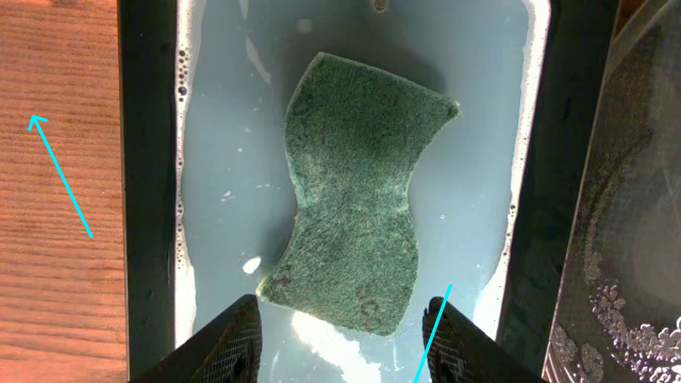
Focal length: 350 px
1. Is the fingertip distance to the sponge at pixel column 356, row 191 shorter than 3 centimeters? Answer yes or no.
No
